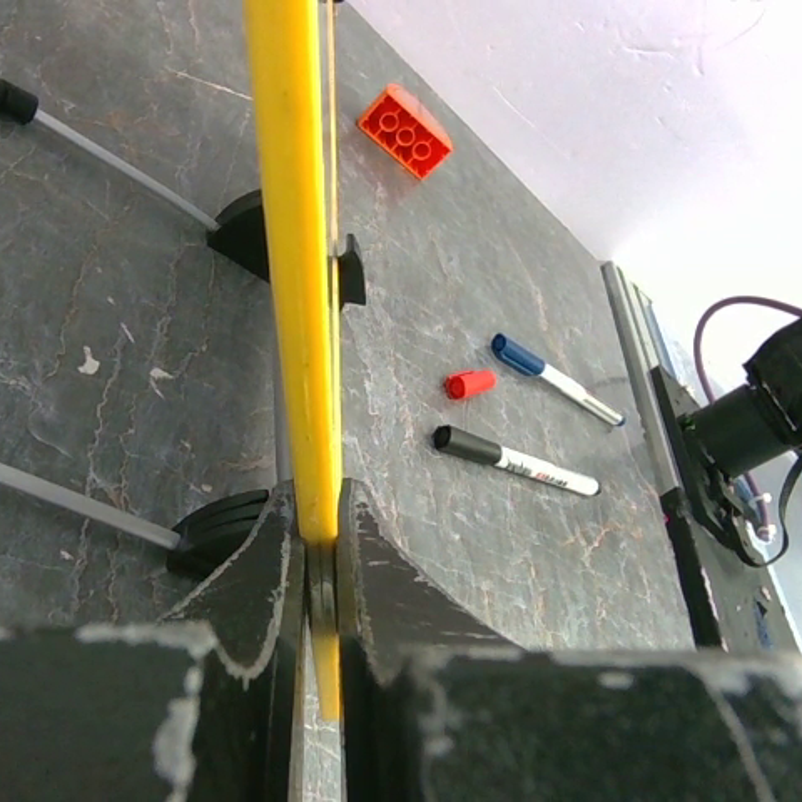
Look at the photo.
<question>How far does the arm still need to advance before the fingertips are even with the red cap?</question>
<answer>I'd say 16.2 cm.</answer>
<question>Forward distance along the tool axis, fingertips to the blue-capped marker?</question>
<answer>About 22.3 cm along the axis.</answer>
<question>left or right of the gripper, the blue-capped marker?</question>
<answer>The blue-capped marker? right.</answer>
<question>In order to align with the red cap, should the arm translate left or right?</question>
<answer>The answer is right.</answer>
